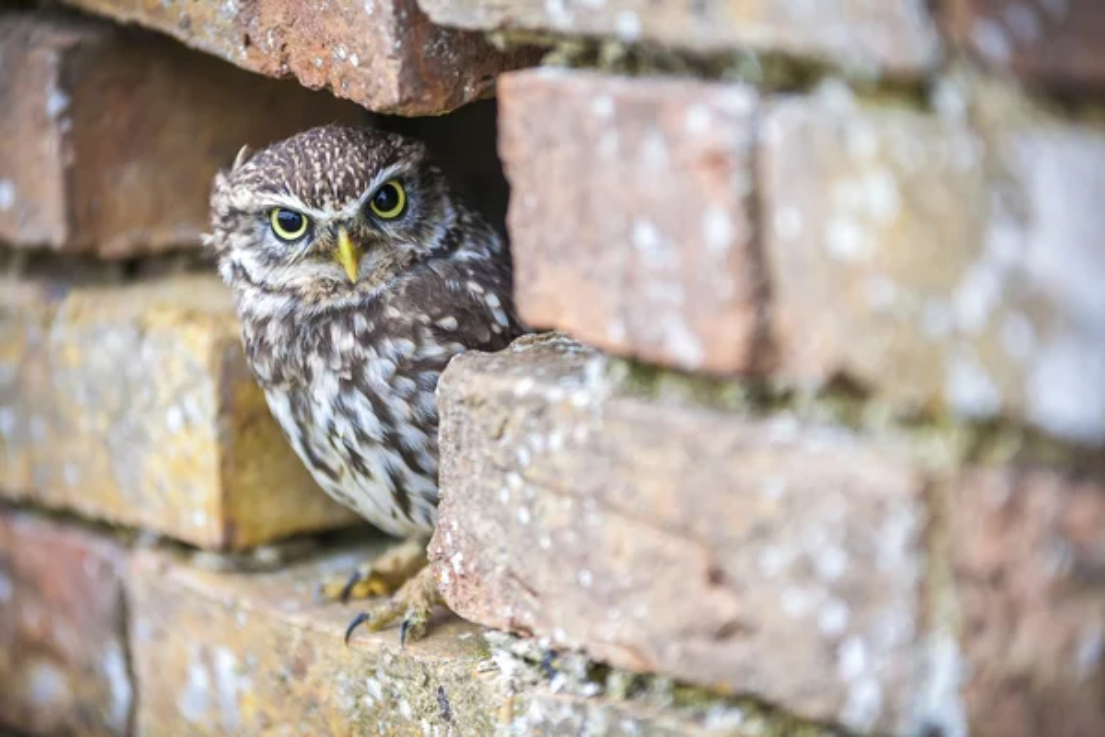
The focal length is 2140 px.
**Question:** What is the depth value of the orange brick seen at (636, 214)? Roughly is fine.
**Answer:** 58 cm

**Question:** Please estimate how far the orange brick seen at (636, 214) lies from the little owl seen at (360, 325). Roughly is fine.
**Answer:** 22 cm

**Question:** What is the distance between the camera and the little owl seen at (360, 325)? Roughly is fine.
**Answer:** 78 cm

